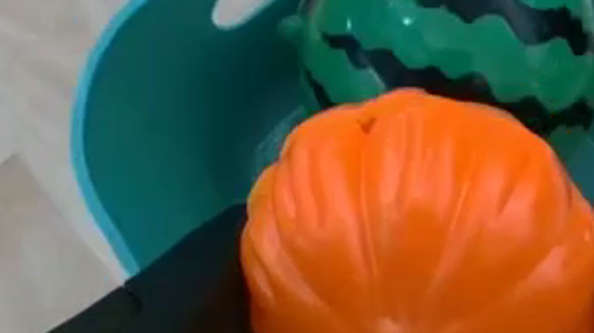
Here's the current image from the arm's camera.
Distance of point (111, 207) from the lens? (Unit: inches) 4.6 inches.
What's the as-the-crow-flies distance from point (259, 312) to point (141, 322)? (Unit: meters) 0.017 meters.
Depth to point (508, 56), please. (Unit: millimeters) 101 millimeters.
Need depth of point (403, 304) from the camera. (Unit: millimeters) 73 millimeters.
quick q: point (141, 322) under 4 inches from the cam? Yep.
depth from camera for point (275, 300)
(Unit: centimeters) 7.8 centimeters.
